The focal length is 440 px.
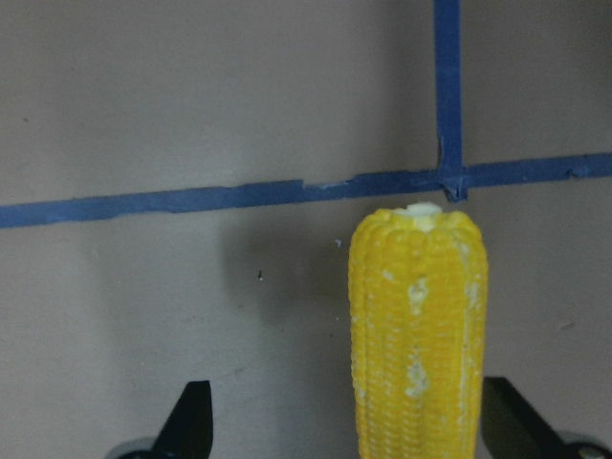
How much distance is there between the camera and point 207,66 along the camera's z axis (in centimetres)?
15.9

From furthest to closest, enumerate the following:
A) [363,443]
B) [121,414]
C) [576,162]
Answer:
1. [121,414]
2. [576,162]
3. [363,443]

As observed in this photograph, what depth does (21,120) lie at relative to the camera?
6.42 inches

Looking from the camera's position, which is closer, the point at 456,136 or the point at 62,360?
the point at 456,136

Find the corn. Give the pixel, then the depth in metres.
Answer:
[420,326], 0.127 metres

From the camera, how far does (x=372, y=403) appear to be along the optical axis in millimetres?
141

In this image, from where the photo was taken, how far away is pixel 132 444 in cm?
20.0

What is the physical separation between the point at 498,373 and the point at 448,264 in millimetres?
98

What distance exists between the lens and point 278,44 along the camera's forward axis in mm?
158

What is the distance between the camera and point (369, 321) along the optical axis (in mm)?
133

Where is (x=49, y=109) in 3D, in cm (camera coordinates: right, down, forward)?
(-9.6, -4.4, 16.2)

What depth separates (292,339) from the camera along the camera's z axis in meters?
0.188

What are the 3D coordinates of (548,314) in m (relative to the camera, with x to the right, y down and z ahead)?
(0.100, 0.036, 0.186)

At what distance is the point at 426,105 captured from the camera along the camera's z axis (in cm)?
16.4

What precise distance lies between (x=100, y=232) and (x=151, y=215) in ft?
0.071

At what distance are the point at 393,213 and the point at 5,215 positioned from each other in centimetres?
15.0

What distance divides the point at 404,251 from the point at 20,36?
0.152 m

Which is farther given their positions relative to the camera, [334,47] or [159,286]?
[159,286]
